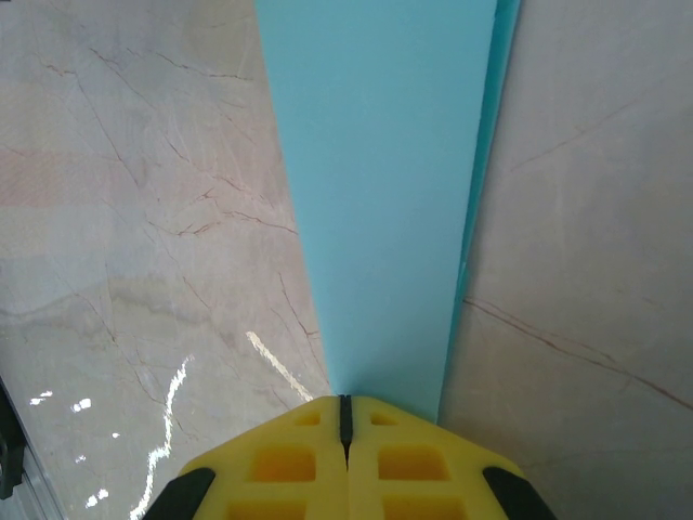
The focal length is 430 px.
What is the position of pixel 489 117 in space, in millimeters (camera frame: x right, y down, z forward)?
(24, -23, 68)

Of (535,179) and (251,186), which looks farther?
(251,186)

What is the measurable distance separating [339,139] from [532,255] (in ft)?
0.14

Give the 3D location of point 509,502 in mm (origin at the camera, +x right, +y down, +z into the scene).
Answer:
(22, 32, 55)

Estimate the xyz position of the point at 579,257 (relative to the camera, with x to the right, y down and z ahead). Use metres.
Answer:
(0.036, -0.001, 0.064)

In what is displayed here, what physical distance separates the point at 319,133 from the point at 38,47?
0.539ft

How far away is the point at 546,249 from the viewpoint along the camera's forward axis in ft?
0.22

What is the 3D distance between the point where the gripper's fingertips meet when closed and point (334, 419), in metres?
0.01

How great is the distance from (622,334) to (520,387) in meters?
0.02

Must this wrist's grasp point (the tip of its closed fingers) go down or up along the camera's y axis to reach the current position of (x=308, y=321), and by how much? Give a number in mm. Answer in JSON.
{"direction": "up", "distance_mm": 21}

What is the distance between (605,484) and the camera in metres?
0.07

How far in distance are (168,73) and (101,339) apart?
11.6cm

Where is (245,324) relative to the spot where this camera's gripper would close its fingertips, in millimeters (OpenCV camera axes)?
(-28, -18, 24)

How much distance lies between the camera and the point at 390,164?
80mm

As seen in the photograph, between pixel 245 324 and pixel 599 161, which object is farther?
pixel 245 324

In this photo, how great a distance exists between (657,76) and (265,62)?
76 mm

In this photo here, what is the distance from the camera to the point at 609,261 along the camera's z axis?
6.2 cm

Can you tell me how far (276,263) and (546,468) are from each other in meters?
0.07

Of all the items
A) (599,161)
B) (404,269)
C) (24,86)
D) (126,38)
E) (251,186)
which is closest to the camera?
(599,161)

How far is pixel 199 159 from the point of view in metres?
0.12

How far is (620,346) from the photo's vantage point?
6.2 centimetres

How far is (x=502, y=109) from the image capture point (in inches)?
2.67

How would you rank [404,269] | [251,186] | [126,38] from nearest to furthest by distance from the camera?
1. [404,269]
2. [251,186]
3. [126,38]

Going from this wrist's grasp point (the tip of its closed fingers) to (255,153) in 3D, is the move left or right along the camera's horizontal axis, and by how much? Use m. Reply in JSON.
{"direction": "left", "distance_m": 0.023}

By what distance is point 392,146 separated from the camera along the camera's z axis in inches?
3.10

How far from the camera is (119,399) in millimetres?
175

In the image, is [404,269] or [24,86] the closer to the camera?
[404,269]
